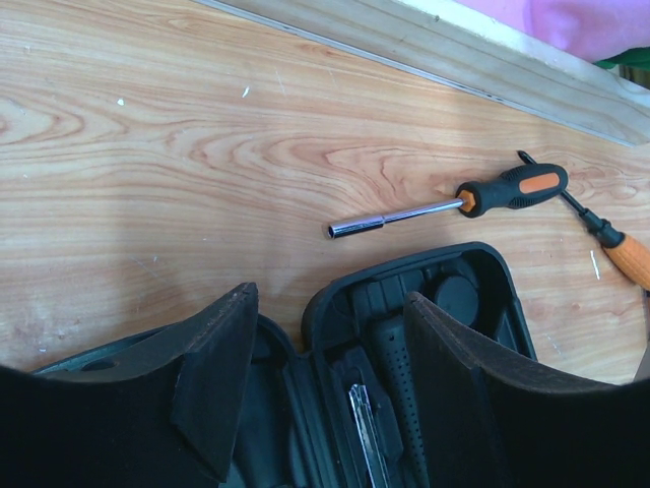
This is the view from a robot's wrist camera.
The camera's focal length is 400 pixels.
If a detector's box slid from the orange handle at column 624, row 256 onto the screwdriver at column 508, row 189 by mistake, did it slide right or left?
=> left
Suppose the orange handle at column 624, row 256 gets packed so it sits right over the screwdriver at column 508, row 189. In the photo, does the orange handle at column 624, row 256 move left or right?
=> left
